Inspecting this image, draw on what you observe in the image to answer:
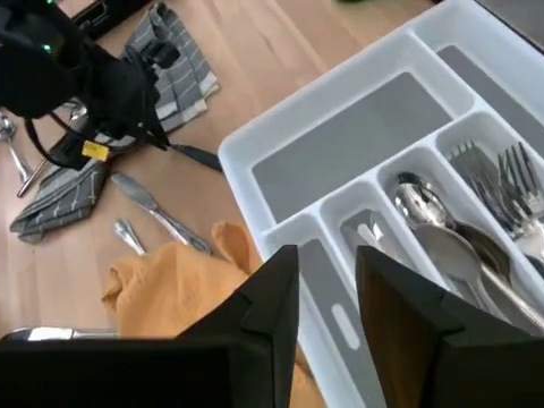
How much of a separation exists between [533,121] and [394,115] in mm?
130

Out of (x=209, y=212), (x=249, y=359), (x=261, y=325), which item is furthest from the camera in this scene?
(x=209, y=212)

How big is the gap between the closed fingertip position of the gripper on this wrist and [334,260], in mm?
249

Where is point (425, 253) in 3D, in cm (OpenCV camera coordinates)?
(12.7, 4.1, 29.7)

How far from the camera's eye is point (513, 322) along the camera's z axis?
0.27 m

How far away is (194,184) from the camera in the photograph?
1.532 feet

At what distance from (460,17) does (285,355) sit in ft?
1.37

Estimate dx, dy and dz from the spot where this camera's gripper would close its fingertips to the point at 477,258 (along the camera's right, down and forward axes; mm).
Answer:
(148, 26, 177)

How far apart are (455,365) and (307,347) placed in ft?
0.84

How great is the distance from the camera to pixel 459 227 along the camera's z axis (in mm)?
301

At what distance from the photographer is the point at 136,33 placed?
60.6 centimetres

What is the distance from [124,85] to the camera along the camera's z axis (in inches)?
14.41

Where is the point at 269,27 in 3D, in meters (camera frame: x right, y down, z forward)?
(-0.004, -0.251, 0.524)

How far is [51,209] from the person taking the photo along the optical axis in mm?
529

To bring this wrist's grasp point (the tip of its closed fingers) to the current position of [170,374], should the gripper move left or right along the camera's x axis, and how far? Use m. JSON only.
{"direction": "left", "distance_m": 0.027}

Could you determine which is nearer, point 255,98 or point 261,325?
point 261,325

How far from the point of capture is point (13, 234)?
563 millimetres

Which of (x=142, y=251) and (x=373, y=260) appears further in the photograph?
(x=142, y=251)

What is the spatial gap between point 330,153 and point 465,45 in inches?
7.29

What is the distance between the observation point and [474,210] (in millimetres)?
293

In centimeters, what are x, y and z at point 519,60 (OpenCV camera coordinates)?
(22.9, -13.2, 32.4)

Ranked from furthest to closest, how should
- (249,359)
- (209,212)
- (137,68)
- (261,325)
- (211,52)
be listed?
(211,52) → (209,212) → (137,68) → (261,325) → (249,359)

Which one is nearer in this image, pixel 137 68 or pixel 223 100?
pixel 137 68

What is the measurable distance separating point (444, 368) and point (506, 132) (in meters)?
0.31

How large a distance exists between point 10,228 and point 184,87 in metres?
0.32

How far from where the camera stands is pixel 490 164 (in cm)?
32.4

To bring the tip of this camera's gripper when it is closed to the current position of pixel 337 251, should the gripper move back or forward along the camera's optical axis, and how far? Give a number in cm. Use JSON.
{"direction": "forward", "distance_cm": 21.1}
